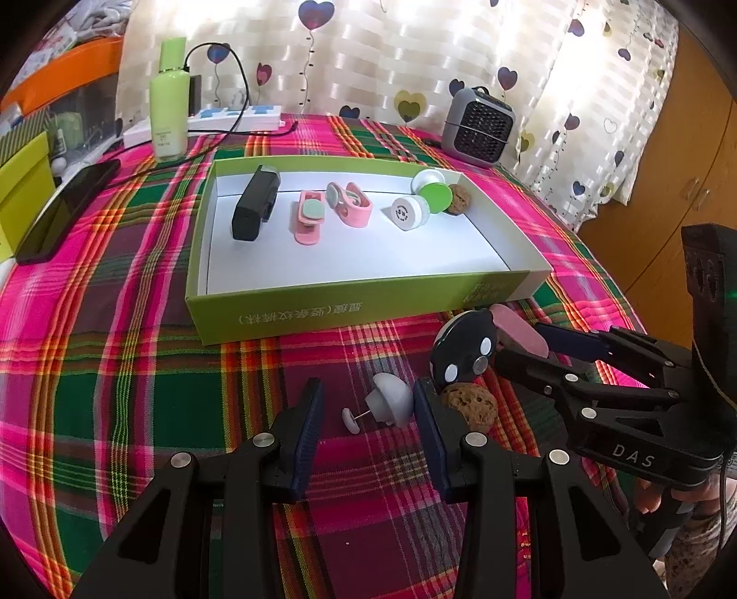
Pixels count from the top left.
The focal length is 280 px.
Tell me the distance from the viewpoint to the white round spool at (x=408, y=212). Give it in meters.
0.209 m
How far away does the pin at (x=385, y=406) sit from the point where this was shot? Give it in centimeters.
11.0 cm
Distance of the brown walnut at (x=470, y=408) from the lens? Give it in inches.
4.5 in
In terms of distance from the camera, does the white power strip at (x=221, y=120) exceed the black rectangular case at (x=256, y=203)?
yes
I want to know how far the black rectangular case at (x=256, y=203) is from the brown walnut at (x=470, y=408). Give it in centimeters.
16.8 cm
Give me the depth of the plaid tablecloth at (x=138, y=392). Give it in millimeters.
100 mm
